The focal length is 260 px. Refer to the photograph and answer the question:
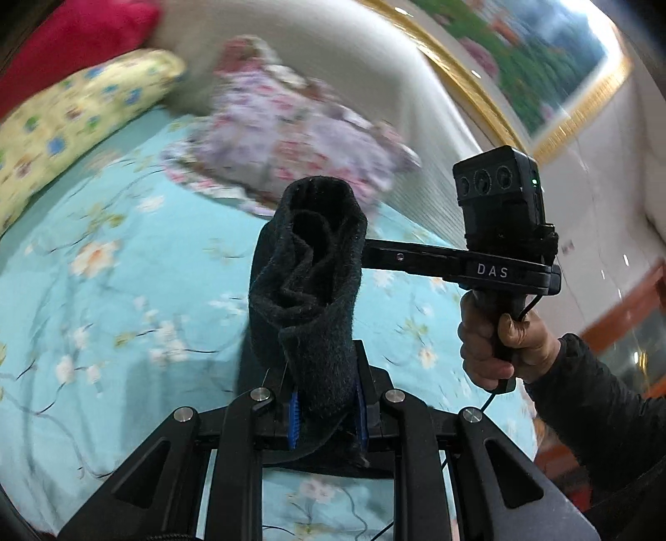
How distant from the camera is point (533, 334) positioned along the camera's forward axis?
0.142 meters

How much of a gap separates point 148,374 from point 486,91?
1081 mm

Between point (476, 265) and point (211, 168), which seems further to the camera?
point (211, 168)

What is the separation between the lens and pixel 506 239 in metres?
0.138

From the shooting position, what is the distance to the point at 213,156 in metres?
0.371

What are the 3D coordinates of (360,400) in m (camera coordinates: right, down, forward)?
(0.011, 0.041, 0.080)

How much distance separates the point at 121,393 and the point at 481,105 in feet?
3.550

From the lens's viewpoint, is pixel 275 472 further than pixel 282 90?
No

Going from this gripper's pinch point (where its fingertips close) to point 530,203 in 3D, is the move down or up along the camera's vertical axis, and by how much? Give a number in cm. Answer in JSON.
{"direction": "up", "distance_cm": 8.5}

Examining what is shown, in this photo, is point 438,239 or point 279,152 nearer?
point 279,152

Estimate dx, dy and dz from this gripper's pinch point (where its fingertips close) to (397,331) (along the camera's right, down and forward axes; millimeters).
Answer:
(135, 69, 356)

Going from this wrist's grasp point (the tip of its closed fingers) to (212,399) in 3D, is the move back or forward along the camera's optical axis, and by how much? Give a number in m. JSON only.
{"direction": "forward", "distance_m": 0.110}

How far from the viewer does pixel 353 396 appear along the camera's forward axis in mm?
90

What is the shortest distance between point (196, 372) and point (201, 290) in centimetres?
10.9

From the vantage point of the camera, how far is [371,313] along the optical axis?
47.3 centimetres

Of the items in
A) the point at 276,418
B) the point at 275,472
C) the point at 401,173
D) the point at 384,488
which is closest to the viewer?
the point at 276,418

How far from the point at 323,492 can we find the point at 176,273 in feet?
1.105

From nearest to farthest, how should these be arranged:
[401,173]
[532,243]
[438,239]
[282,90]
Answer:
[532,243] → [282,90] → [401,173] → [438,239]

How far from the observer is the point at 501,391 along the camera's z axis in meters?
0.159

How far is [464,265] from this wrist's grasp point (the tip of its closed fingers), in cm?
9.4

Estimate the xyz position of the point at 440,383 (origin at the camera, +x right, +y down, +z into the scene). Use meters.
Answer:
(0.233, 0.217, 0.466)

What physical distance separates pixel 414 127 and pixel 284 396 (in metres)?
0.591

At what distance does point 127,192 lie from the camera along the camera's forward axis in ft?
0.939

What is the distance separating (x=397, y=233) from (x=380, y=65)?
410 millimetres

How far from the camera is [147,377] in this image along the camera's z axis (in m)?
0.209

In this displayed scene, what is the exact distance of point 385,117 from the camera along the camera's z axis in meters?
0.452

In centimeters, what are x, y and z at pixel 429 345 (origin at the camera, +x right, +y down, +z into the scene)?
(21.7, 14.5, 51.1)
